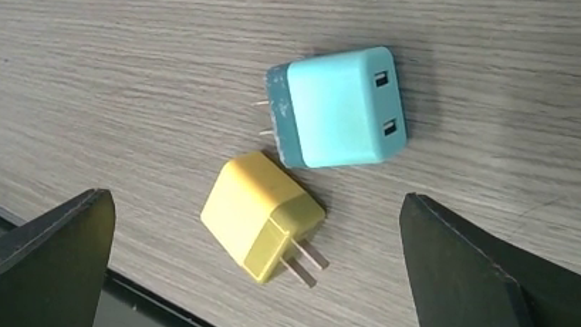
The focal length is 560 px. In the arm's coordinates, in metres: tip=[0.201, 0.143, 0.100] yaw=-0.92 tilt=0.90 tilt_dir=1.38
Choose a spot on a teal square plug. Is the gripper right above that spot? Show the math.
Teal square plug: at (341, 111)
Spot straight below the gripper: (369, 153)
Error right in the image ≈ -0.010 m
Error up in the image ≈ 0.014 m
Image right, in the arm's axes = (cos(yaw), sin(yaw)) = (cos(-0.92), sin(-0.92)) = (0.606, -0.796)
Image up, in the arm's axes = (-sin(yaw), cos(yaw)) = (0.796, 0.606)
Move = error right * image right + error up * image up = -0.010 * (0.606, -0.796) + 0.014 * (0.796, 0.606) = (0.005, 0.016) m
Goal = tip + move = (0.201, 0.143) + (0.005, 0.016) = (0.206, 0.159) m
Length of the move = sqrt(0.005^2 + 0.016^2) = 0.017 m
Lined up (within 0.02 m)? 0.017 < 0.02, so yes
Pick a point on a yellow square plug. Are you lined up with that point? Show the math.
Yellow square plug: at (260, 215)
Spot straight below the gripper: (369, 153)
Error right in the image ≈ -0.049 m
Error up in the image ≈ -0.036 m
Image right, in the arm's axes = (cos(yaw), sin(yaw)) = (cos(-0.92), sin(-0.92)) = (0.606, -0.796)
Image up, in the arm's axes = (-sin(yaw), cos(yaw)) = (0.796, 0.606)
Move = error right * image right + error up * image up = -0.049 * (0.606, -0.796) + (-0.036) * (0.796, 0.606) = (-0.058, 0.017) m
Goal = tip + move = (0.201, 0.143) + (-0.058, 0.017) = (0.143, 0.160) m
Length of the move = sqrt((-0.058)^2 + 0.017^2) = 0.060 m
Lined up (within 0.02 m)? 0.060 >= 0.02, so no
